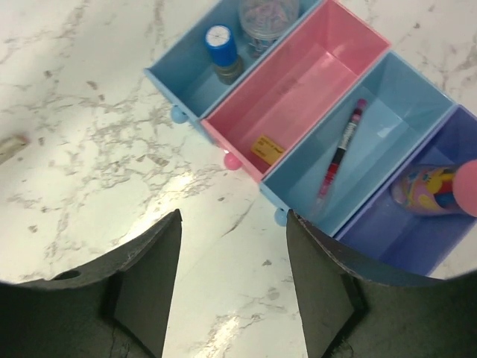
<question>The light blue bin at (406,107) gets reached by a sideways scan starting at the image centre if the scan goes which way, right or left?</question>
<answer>right</answer>
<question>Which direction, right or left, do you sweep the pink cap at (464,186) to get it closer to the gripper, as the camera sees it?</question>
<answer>left</answer>
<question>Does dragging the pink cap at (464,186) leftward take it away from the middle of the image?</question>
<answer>no</answer>
